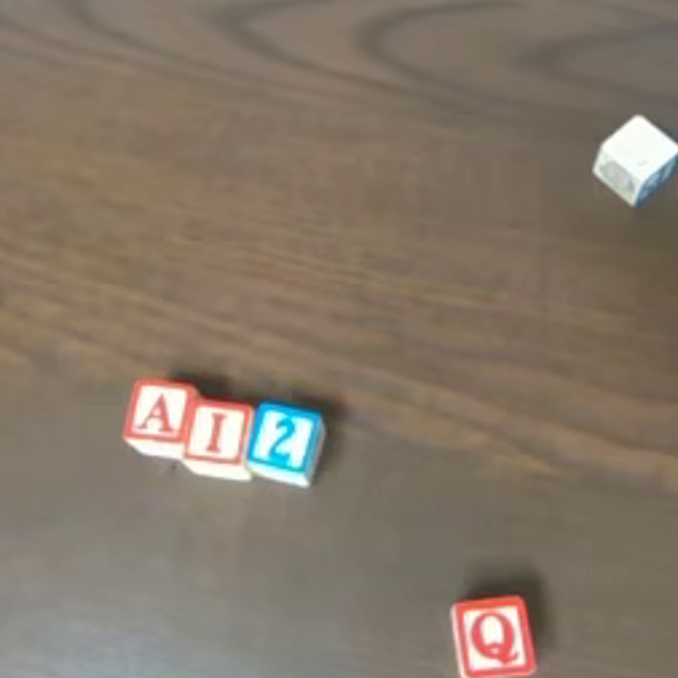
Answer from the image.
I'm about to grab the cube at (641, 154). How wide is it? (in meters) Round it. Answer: 0.04
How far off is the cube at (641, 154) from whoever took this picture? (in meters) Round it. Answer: 0.46
